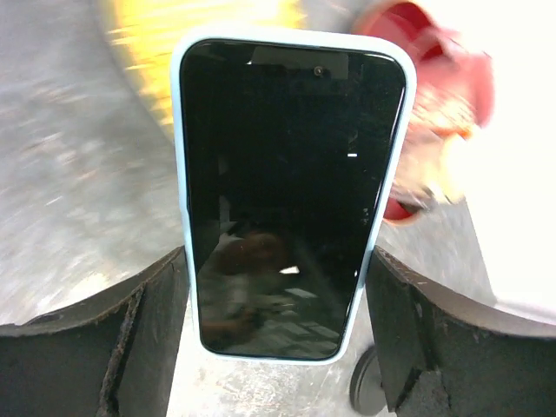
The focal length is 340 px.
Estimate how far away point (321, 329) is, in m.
0.158
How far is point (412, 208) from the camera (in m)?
0.520
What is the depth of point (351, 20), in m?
0.414
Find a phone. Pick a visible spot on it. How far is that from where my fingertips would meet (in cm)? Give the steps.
Where the fingertips would meet: at (279, 252), depth ≈ 14.9 cm
Phone: at (291, 200), depth ≈ 12.4 cm
Ahead = object depth - fingertip depth = 12.4 - 14.9 = -2.5 cm
Right of the fingertips ≈ 0.5 cm
Down from the fingertips ≈ -2.2 cm
Total distance = √(ahead² + right² + down²) = √((-2.5)² + 0.5² + (-2.2)²) = 3.4 cm
